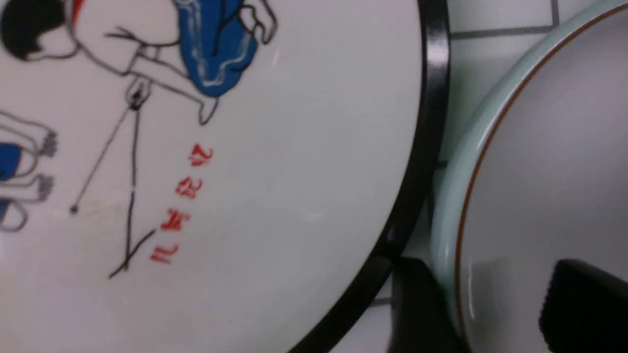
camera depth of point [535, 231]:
5.4 in
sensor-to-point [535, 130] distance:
5.1 in
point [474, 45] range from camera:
5.6 in
